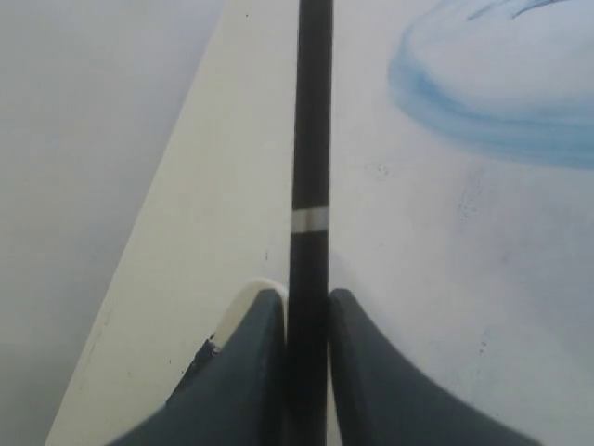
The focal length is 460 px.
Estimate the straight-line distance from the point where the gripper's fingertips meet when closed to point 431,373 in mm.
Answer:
71

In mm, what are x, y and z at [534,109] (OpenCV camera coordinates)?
(85, -33, 164)

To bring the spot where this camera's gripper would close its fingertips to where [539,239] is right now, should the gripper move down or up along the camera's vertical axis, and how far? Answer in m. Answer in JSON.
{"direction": "up", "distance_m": 0.022}

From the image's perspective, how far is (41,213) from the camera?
50.2 cm

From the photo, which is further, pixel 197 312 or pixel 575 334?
pixel 197 312

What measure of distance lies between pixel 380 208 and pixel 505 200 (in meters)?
0.059

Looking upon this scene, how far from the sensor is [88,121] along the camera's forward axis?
494 mm

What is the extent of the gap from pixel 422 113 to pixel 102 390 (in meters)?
0.387

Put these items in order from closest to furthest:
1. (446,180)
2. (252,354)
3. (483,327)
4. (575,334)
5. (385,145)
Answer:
(252,354) < (575,334) < (483,327) < (446,180) < (385,145)

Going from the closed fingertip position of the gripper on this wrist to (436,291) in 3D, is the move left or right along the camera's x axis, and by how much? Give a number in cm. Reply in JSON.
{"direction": "right", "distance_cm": 5.2}

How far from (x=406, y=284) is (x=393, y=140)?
0.070 metres

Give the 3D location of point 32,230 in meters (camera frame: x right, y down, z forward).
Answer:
(-0.288, 0.030, 0.503)

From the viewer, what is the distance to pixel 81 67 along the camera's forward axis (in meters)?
0.474

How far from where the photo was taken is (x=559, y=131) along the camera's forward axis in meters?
0.154

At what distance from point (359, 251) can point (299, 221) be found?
0.383 feet

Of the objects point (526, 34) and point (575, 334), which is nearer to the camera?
point (575, 334)

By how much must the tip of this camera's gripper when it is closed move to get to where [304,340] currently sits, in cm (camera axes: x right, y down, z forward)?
(0.0, -0.4, -2.0)

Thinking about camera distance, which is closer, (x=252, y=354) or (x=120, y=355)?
(x=252, y=354)

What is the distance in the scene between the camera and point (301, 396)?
10.0 centimetres

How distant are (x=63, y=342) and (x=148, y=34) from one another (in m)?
0.380

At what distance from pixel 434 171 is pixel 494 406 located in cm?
9.0

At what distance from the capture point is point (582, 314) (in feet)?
0.438

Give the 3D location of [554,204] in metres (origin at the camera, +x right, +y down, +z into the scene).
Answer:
(0.083, 0.000, 0.149)

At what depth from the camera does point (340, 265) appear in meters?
0.220

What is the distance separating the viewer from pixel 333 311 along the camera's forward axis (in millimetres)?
103

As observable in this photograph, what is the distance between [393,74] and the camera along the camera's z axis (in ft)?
0.752

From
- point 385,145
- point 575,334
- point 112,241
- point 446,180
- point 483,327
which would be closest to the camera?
point 575,334
